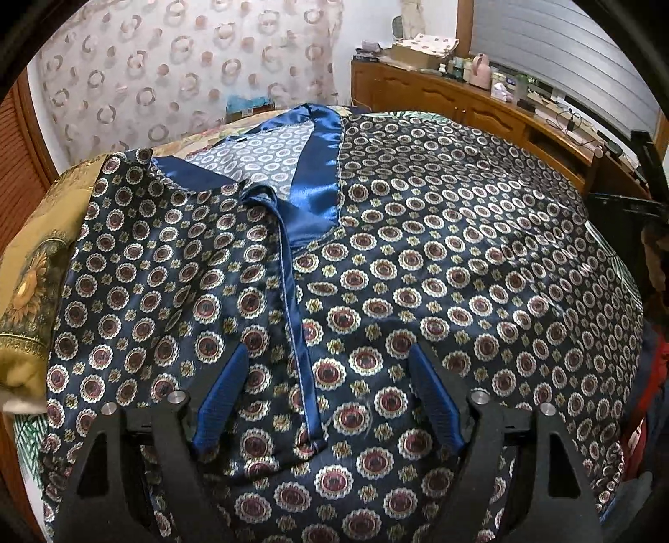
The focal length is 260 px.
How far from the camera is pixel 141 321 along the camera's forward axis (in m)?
0.123

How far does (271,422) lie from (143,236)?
0.535ft

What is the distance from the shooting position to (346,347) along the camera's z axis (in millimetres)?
122

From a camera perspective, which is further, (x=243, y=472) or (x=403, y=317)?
(x=403, y=317)

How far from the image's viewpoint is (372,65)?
4.569 ft

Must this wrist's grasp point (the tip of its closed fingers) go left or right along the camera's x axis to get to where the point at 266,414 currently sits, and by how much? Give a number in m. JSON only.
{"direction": "left", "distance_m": 0.027}

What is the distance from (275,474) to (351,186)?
0.199 meters

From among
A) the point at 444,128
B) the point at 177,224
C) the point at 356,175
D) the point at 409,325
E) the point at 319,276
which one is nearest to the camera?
the point at 409,325

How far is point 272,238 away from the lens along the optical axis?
16.0 centimetres

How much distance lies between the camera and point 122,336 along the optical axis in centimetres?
11.3

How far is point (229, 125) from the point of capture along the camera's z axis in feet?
3.478

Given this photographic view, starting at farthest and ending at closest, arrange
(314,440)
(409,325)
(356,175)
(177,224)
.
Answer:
1. (356,175)
2. (177,224)
3. (409,325)
4. (314,440)

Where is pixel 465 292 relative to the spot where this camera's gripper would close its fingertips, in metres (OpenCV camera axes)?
(0.084, -0.026, 0.010)

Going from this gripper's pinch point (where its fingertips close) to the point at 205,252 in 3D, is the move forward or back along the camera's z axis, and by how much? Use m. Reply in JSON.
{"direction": "forward", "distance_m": 0.025}

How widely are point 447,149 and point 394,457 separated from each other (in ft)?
1.002

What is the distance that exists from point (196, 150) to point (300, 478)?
3.836 ft

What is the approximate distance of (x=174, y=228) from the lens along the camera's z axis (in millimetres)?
170

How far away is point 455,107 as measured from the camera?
40.69 inches

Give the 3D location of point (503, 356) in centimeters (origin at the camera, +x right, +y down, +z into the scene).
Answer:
(9.7, 4.3, 11.3)

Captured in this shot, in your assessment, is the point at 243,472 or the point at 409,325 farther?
the point at 409,325

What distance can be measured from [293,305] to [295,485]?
8.9 centimetres

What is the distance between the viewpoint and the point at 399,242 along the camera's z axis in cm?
16.3

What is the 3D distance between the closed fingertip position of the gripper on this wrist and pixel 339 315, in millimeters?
17

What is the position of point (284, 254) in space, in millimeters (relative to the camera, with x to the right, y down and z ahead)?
(-26, -14, 153)

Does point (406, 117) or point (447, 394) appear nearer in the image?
point (447, 394)

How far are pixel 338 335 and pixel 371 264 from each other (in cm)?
5.0

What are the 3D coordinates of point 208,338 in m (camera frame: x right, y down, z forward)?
(-0.062, 0.031, 0.120)
